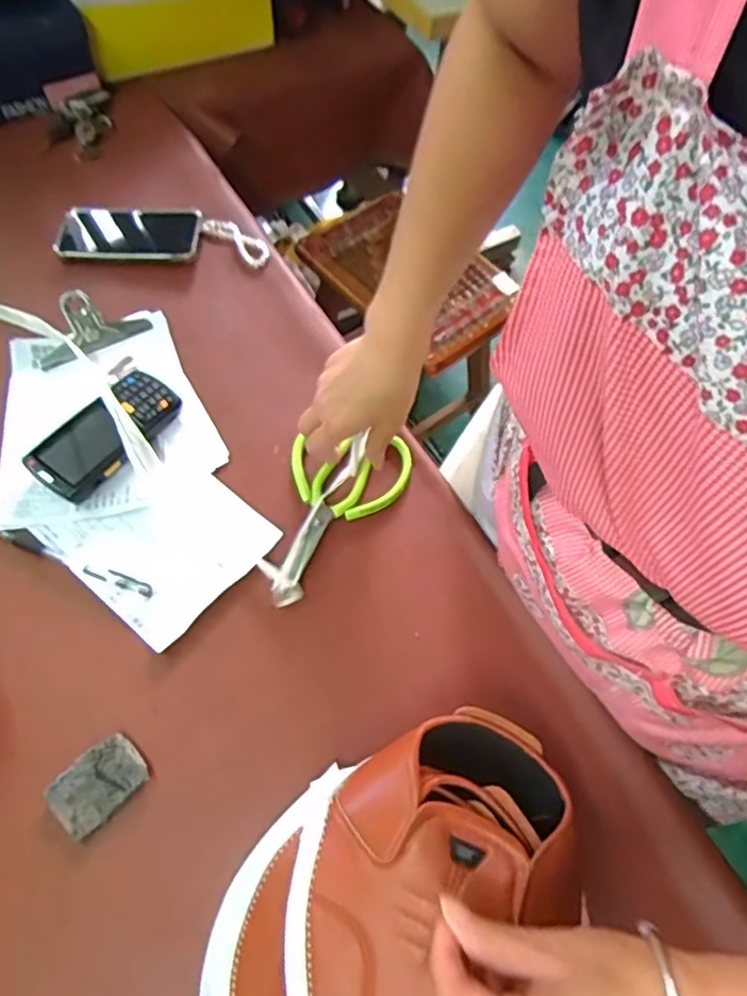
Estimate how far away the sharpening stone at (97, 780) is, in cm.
47.0
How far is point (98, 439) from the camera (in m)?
0.58
